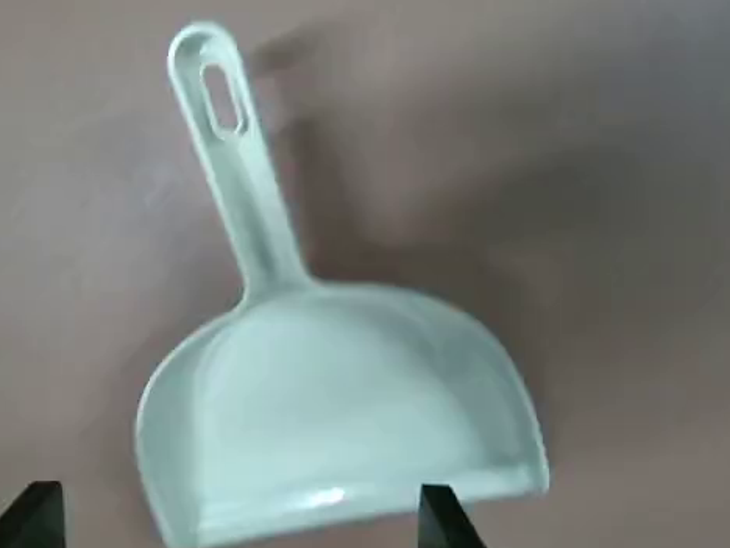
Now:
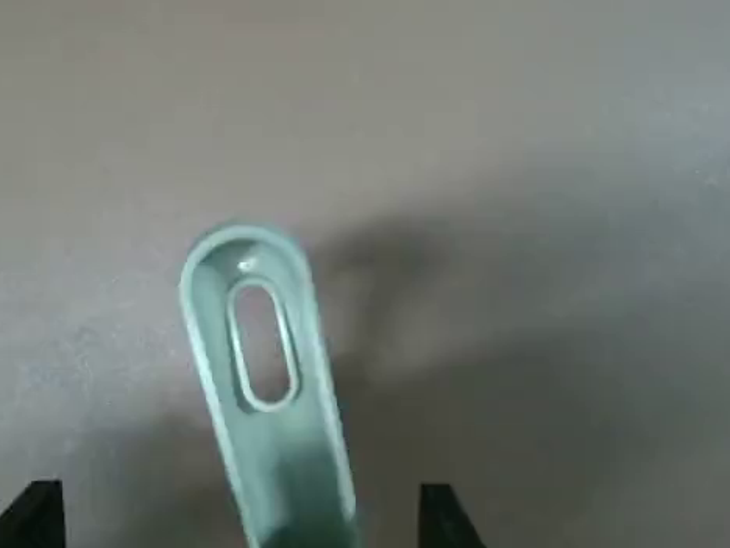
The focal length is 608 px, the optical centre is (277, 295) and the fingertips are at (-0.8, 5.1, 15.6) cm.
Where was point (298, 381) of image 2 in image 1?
[244, 121]
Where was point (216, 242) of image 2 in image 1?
[184, 36]
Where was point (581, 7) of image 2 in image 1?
out of view
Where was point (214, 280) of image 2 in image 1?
[188, 55]
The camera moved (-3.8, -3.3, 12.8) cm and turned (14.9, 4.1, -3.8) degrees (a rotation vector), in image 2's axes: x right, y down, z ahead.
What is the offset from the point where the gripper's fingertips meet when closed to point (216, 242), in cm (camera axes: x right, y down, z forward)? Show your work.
Same point in image 1: (184, 36)
Lens distortion: small
Without the rotation = (184, 36) rotated by (-14.9, -4.1, 3.8) degrees = (159, 199)
Disparity in x = 159 − 216 = -57 px
Pixels from centre = 159 − 277 = -118 px
Depth = (focal length × move right − pixels from centre × move ahead) / disparity = (608 × (-3.8) − (-118) × 12.8) / (-57) = (-2310.4 − (-1510.4)) / (-57) = -800 / (-57) = 14.0 cm
Right of the camera = (x − centre x) × depth / focal length = (216 − 277) × 14.0 / 608 = -1.4 cm
Down from the camera = (y − centre y) × depth / focal length = (242 − 295) × 14.0 / 608 = -1.2 cm
From the fingertips = (right, down, depth) − fingertips = (-1.4, -1.2, 14.0) − (-0.8, 5.1, 15.6) = (-0.6, -6.3, -1.6) cm
Between the fingers? no
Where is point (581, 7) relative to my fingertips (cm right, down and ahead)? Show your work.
Same point in image 1: out of view, so can't triangulate
Estimated depth ≈ 23.0 cm
Right of the camera ≈ 11.6 cm
Down from the camera ≈ -11.1 cm
From the fingertips = (right, down, depth) − fingertips = (11.6, -11.1, 23.0) − (-0.8, 5.1, 15.6) = (12.4, -16.2, 7.4) cm
Between the fingers? no
